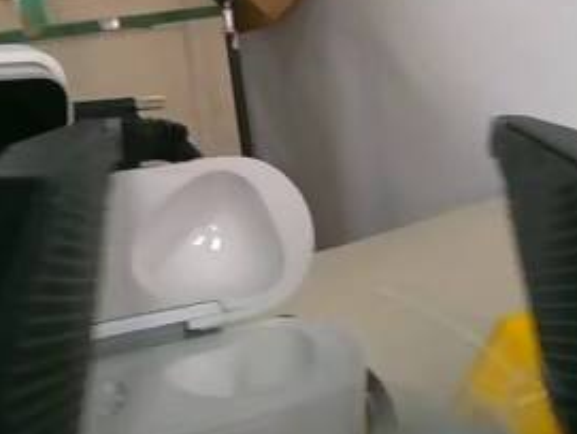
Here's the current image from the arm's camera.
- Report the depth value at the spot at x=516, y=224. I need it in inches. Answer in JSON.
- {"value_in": 3.9}
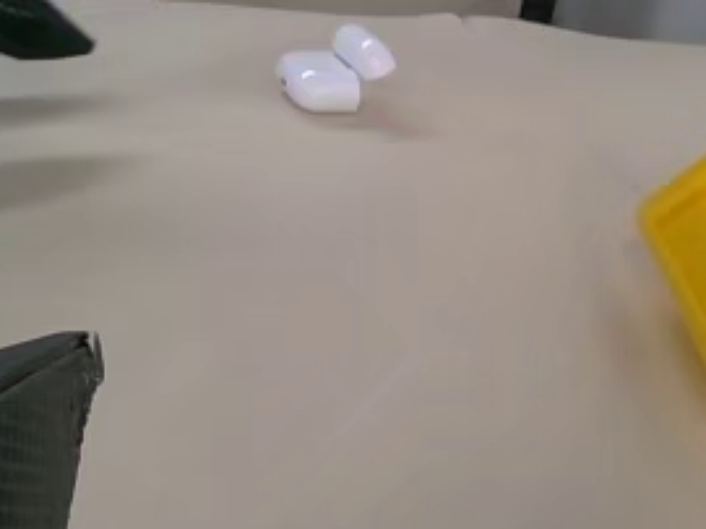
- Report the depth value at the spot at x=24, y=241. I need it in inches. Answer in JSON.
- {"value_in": 14.7}
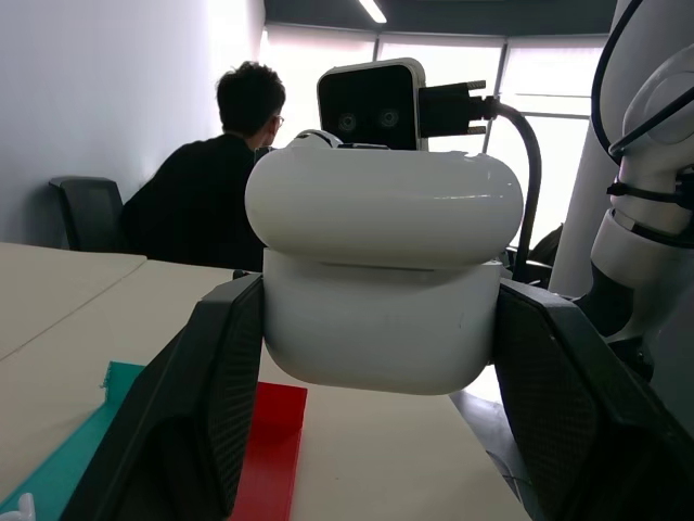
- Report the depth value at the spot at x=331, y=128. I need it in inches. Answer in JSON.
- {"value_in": 8.5}
